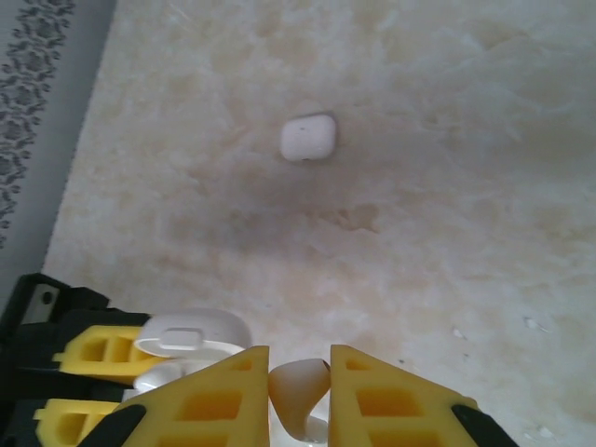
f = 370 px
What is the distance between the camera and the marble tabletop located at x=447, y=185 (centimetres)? 31.2 centimetres
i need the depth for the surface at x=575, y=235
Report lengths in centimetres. 26.3 centimetres
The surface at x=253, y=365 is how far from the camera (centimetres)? 8.0 centimetres
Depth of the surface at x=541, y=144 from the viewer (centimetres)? 28.4 centimetres
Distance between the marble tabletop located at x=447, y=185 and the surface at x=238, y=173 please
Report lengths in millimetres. 229 millimetres
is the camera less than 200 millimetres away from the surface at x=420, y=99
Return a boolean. false
